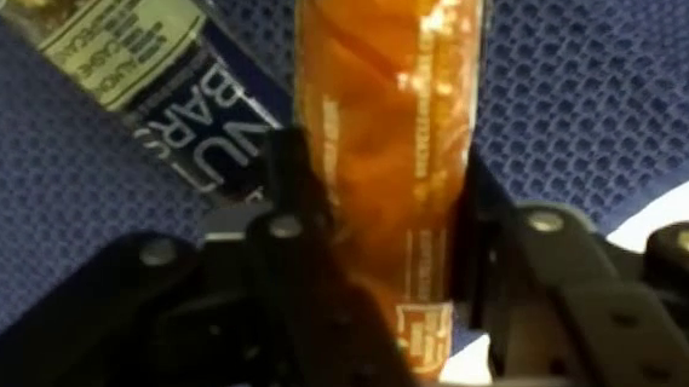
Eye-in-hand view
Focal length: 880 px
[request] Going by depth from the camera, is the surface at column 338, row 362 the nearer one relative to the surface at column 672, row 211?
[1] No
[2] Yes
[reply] [2] Yes
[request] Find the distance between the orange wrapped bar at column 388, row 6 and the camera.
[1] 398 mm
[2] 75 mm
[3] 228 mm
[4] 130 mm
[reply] [4] 130 mm
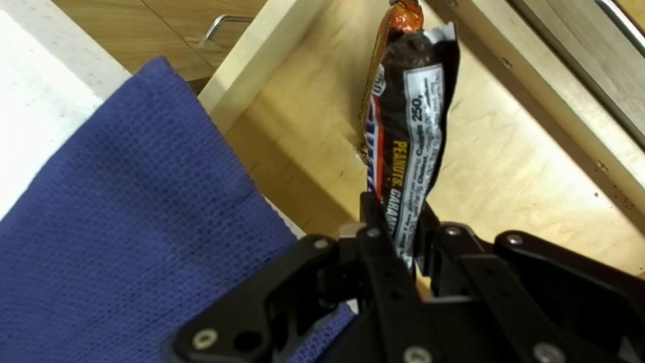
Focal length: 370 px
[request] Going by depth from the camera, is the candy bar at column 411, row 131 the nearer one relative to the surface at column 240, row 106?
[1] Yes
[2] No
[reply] [1] Yes
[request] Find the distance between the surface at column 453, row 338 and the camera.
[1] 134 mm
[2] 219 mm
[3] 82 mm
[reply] [3] 82 mm
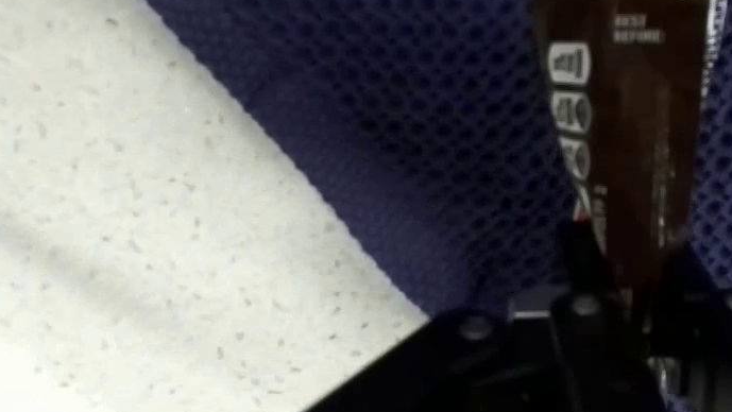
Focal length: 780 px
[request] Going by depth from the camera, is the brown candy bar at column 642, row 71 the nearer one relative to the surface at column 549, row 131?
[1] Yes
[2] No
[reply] [1] Yes
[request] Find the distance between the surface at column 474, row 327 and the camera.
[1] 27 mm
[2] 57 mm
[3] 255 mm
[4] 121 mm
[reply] [4] 121 mm
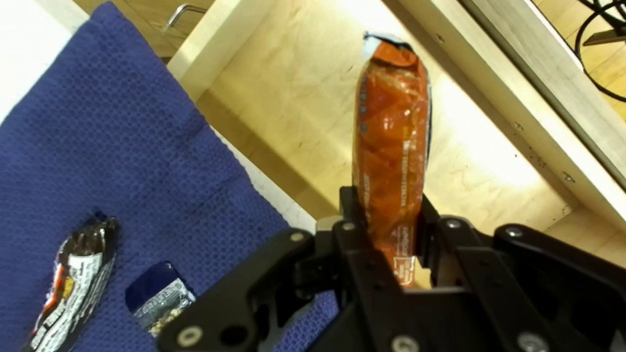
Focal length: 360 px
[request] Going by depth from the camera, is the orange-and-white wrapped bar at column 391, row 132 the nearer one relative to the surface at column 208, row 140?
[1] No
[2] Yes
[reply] [2] Yes
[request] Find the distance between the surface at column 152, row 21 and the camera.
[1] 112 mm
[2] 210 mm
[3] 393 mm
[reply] [3] 393 mm
